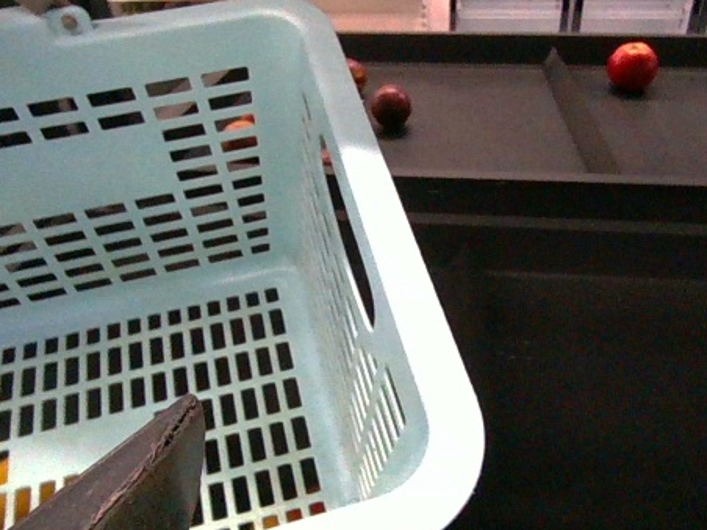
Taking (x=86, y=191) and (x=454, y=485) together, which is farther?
(x=86, y=191)

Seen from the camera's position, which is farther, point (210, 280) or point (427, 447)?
point (210, 280)

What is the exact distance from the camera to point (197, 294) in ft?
1.515

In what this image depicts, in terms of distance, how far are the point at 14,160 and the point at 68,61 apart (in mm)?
70

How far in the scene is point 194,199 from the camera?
41.4cm

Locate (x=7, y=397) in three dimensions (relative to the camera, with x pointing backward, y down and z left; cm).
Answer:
(-42.7, 8.8, 22.8)

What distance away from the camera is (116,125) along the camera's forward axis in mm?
373

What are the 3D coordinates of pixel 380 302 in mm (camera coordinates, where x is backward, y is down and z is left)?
(-238, 14, -11)

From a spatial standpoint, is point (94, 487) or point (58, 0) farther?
point (58, 0)

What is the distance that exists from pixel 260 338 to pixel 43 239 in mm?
151

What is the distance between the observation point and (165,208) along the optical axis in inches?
16.18

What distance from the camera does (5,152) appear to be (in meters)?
0.362

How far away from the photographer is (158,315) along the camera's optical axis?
0.461m

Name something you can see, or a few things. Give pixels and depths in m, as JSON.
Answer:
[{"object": "red apple", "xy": [631, 64], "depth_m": 1.137}, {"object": "basket", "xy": [393, 291], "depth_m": 0.230}]

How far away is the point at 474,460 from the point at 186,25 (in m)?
0.269

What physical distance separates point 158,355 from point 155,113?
17.1 centimetres

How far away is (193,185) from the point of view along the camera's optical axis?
0.403m

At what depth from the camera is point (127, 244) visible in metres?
0.429
